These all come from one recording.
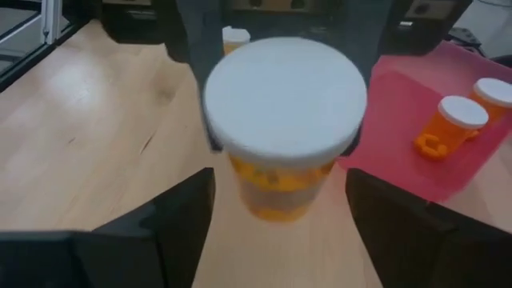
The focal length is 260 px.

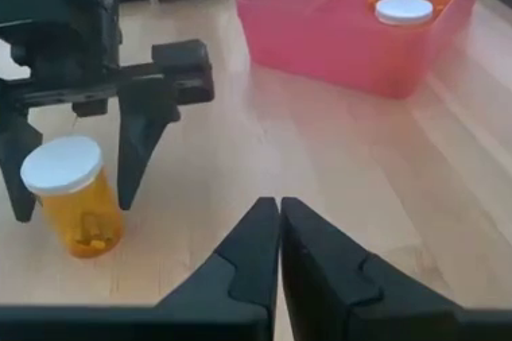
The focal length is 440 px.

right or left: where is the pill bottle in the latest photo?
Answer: left
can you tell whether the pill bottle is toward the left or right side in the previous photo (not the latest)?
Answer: right
